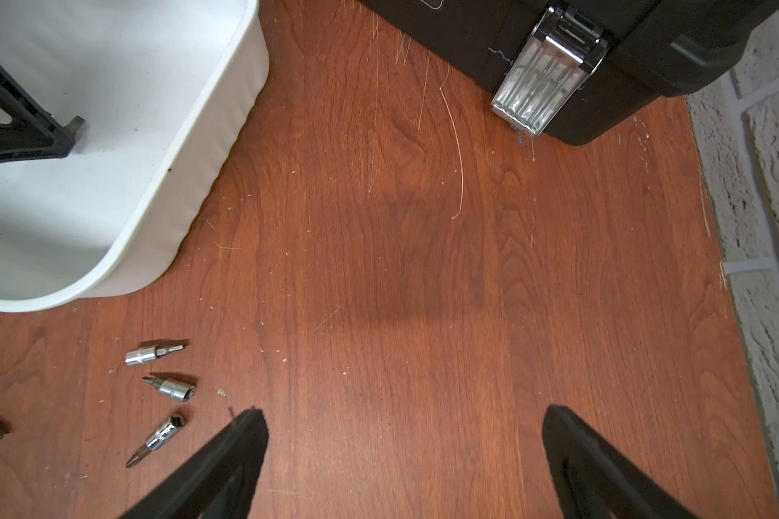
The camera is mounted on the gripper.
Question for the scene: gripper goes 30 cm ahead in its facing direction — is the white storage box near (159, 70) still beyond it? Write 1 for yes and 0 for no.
0

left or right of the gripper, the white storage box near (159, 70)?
left

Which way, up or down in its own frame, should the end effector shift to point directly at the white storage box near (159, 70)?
up

